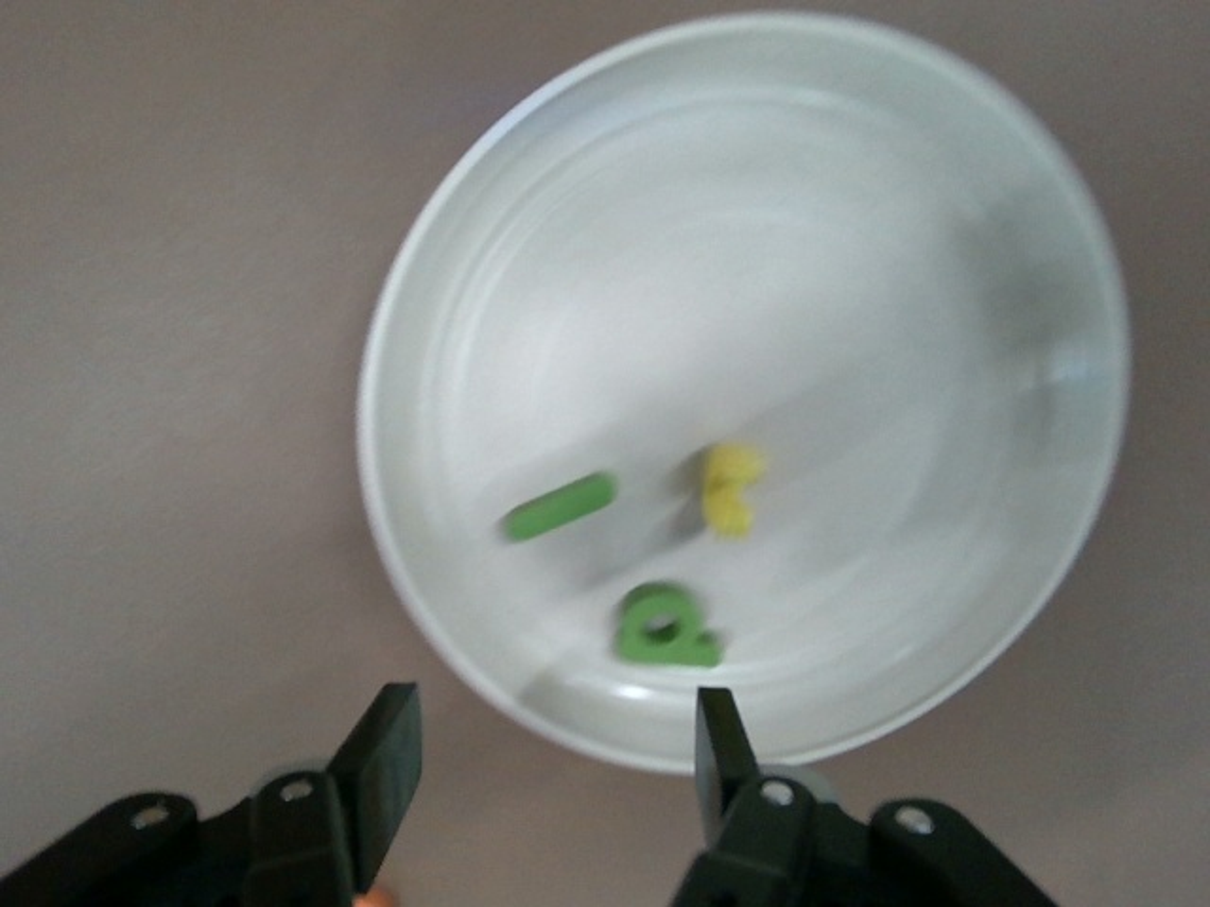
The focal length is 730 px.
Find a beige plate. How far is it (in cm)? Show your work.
Pixel: (851, 267)
Edge pixels: (357, 422), (1130, 361)
Size in the image = √((1130 − 357)² + (422 − 361)²) = 775 px
Actual size ≈ 19.7 cm
Distance from the camera = focal length × actual size / size in the image = 730 × 19.7 / 775 = 18.6 cm
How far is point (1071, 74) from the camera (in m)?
0.192
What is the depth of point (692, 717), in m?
0.223
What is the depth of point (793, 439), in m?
0.210
